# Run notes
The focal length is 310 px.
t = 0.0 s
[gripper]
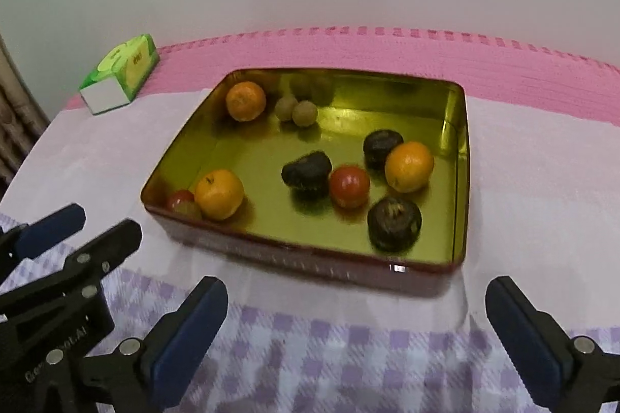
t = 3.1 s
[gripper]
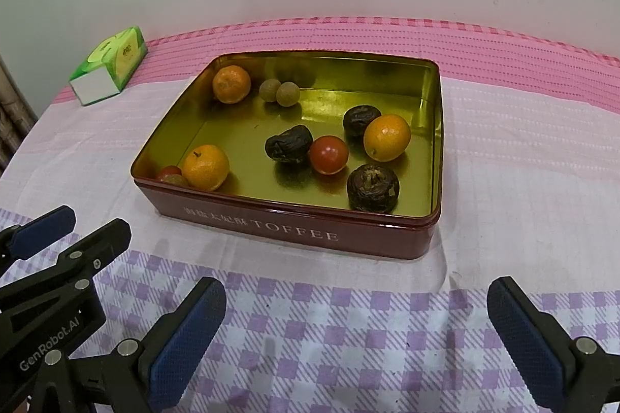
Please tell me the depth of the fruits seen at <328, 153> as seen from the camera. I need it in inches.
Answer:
Measured from the camera, the fruits seen at <328, 153> is 9.4 inches away.
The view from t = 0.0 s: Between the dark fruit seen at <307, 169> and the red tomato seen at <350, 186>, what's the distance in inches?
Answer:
The estimated distance from the red tomato seen at <350, 186> to the dark fruit seen at <307, 169> is 1.4 inches.
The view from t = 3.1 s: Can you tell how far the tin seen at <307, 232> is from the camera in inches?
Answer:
The estimated depth of the tin seen at <307, 232> from the camera is 7.9 inches.
